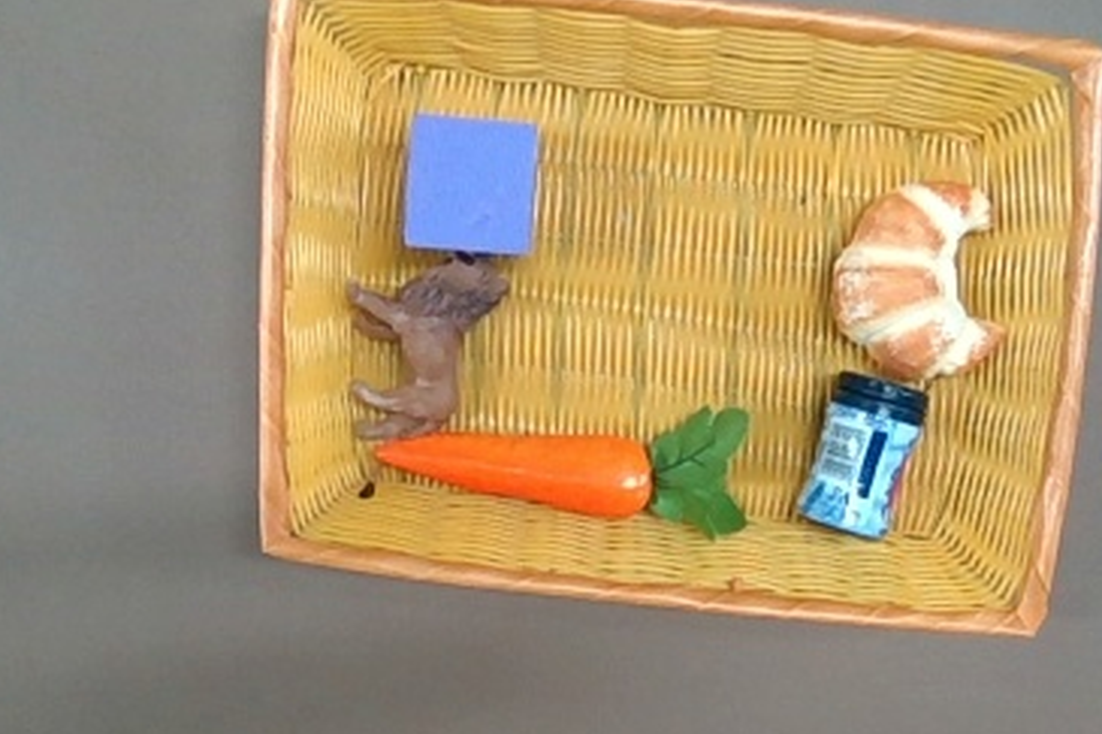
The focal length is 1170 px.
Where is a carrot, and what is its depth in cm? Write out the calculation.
Position in the image: (596, 475)
Opposite edges: (412, 472), (723, 472)
Size in pixels = 723 − 412 = 311 px
Actual size ≈ 16.0 cm
Depth = focal length × actual size / size in pixels = 1170 × 16.0 / 311 = 60.2 cm
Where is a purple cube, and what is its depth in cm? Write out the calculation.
Position in the image: (475, 167)
Opposite edges: (465, 252), (476, 120)
Size in pixels = √((476 − 465)² + (252 − 120)²) = 132 px
Actual size ≈ 6.1 cm
Depth = focal length × actual size / size in pixels = 1170 × 6.1 / 132 = 54.1 cm
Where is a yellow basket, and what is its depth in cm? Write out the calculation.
Position in the image: (717, 131)
Opposite edges: (265, 261), (1085, 341)
Size in pixels = √((1085 − 265)² + (341 − 261)²) = 824 px
Actual size ≈ 39.0 cm
Depth = focal length × actual size / size in pixels = 1170 × 39.0 / 824 = 55.4 cm
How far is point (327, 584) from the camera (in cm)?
63.1
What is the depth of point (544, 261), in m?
0.609
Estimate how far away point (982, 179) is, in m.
0.594
